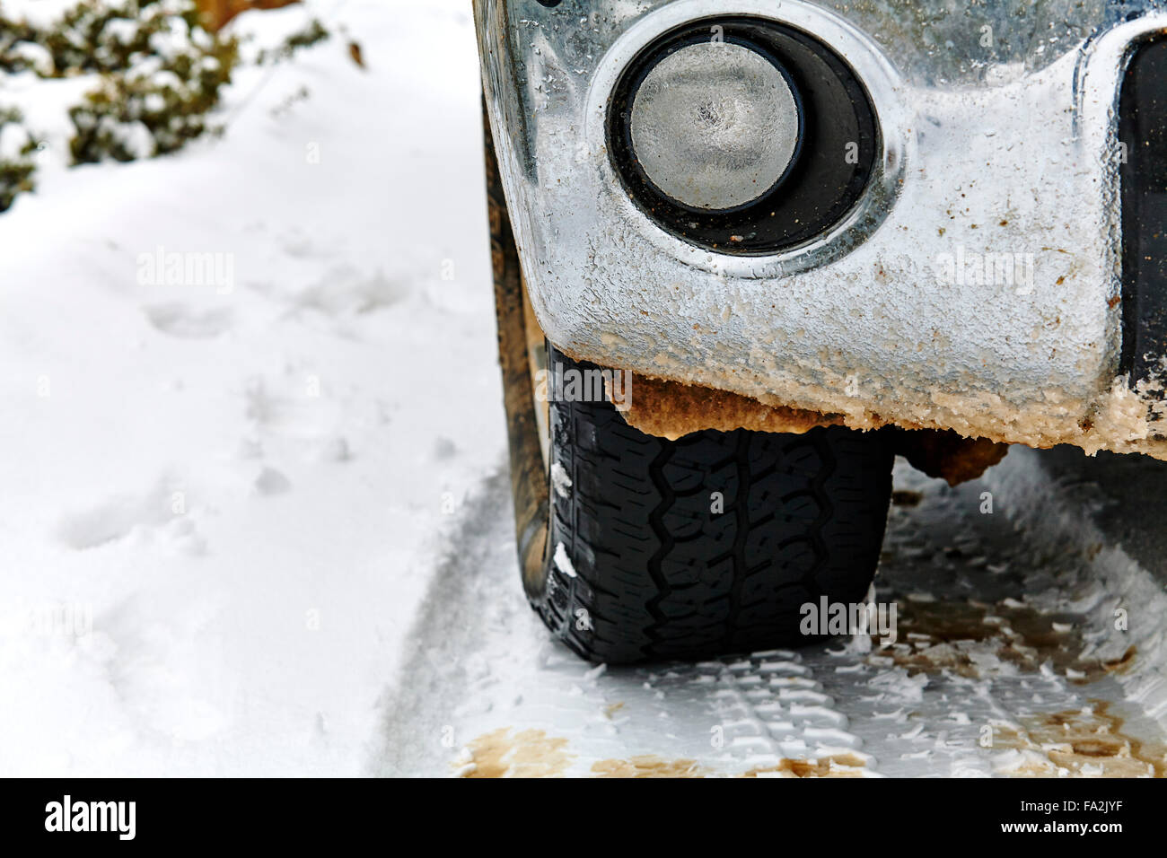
[request] Is the black headlight trim's width under 10 inches?
[reply] yes
[request] Distance of the black headlight trim at pixel (811, 163) relative to the black rubber tire at pixel (672, 519)? Roughly is fine. Tell me briefly.
[reply] roughly 13 inches
[request] ok so the black rubber tire at pixel (672, 519) and the black headlight trim, which one is further away from the camera in this shot
Answer in a sentence.
[reply] The more distant is the black rubber tire.
